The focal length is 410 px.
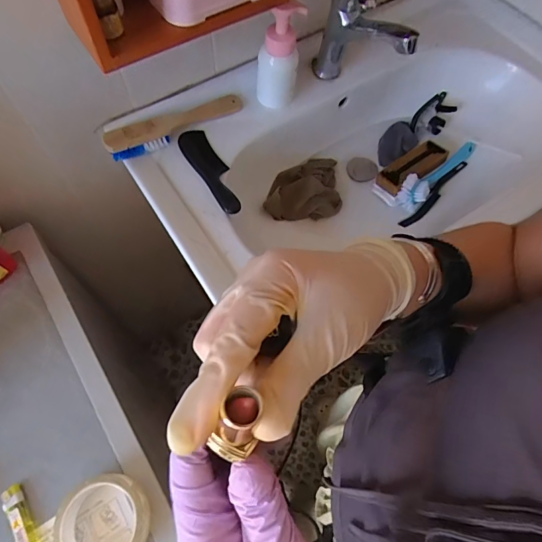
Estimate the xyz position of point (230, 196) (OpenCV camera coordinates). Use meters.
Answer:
(-0.061, -0.112, 0.607)

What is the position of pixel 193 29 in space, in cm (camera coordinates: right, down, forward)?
(-9.3, -29.0, 48.4)

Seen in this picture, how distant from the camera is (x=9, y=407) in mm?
518

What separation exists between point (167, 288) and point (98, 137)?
18.42 inches

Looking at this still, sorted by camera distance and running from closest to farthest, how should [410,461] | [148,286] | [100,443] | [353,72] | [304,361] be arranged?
[304,361] → [410,461] → [100,443] → [353,72] → [148,286]

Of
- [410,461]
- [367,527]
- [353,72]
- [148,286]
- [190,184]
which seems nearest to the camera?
[410,461]

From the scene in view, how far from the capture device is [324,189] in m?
0.72

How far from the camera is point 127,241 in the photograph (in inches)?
34.38

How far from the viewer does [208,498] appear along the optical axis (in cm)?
18.5

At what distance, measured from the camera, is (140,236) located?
0.88m

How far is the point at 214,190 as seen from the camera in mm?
615

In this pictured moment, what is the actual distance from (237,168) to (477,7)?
2.051ft

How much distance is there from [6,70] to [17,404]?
0.42 m

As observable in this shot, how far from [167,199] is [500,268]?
444 millimetres

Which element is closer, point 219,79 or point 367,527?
point 367,527

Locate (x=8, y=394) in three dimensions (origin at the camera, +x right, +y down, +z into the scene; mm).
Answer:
(-343, 161, 527)

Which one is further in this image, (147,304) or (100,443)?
(147,304)

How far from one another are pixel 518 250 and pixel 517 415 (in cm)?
16.3

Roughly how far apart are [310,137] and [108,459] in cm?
63.4

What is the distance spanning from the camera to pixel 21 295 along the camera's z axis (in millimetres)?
580

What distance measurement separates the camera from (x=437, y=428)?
0.915ft

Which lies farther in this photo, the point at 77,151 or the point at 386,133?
the point at 386,133

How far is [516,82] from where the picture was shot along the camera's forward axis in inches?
31.02
